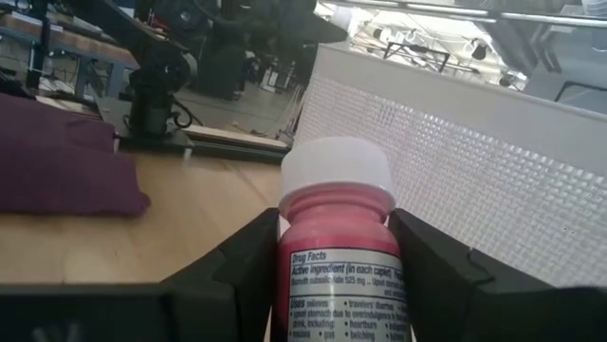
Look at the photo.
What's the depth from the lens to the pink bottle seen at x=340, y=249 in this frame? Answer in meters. 0.081 m
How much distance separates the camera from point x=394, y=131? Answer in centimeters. 22.0 cm
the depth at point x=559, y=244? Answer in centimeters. 15.5 cm
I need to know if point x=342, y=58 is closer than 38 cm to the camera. Yes
